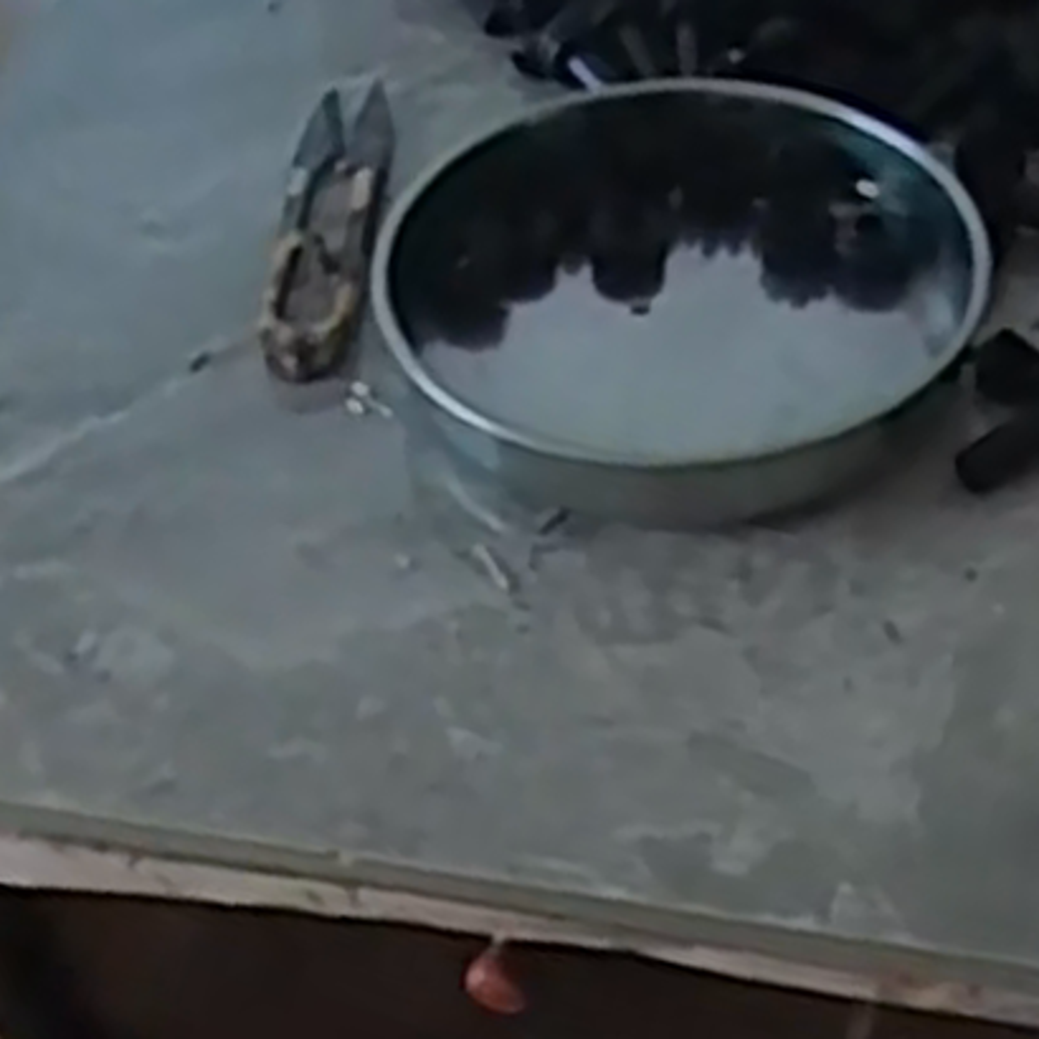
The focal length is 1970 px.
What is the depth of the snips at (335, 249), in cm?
51.4
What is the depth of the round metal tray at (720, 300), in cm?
47.1
